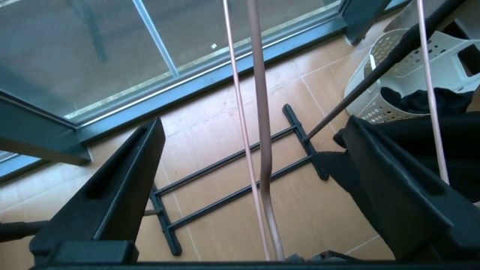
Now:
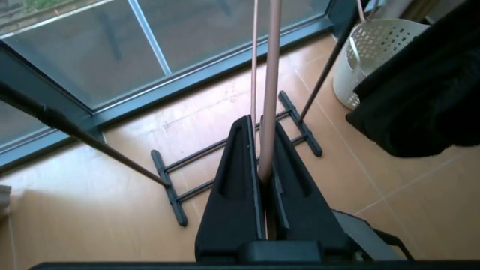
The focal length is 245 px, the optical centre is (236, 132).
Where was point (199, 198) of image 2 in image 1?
[193, 224]
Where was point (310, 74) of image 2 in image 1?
[318, 84]
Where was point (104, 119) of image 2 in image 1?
[90, 134]
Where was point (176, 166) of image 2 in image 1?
[169, 189]
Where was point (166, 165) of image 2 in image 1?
[158, 188]
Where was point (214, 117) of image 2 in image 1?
[211, 132]
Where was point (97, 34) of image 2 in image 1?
[71, 49]
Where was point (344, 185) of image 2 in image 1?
[352, 215]
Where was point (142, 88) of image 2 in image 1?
[131, 100]
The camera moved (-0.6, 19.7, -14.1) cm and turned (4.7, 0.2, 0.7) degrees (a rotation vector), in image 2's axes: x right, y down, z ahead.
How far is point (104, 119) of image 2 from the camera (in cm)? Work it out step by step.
Match in image 1: (90, 134)
Lens distortion: small
Without the rotation = (90, 134) rotated by (-4.7, -0.2, -0.7) degrees = (88, 156)
Parallax in y = 156 − 119 = 37 px
Pixels from centre = 156 − 132 = 24 px
Depth = (focal length × move down − pixels from centre × move ahead) / parallax = (245 × 19.7 − 24 × (-14.1)) / 37 = (4826.5 − (-338.4)) / 37 = 5164.9 / 37 = 139.6 cm
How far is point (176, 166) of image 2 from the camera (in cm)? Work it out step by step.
Match in image 1: (169, 189)
Lens distortion: small
Without the rotation = (169, 189) rotated by (-4.7, -0.2, -0.7) degrees = (167, 212)
Parallax in y = 212 − 166 = 46 px
Pixels from centre = 212 − 132 = 80 px
Depth = (focal length × move down − pixels from centre × move ahead) / parallax = (245 × 19.7 − 80 × (-14.1)) / 46 = (4826.5 − (-1128)) / 46 = 5954.5 / 46 = 129.4 cm
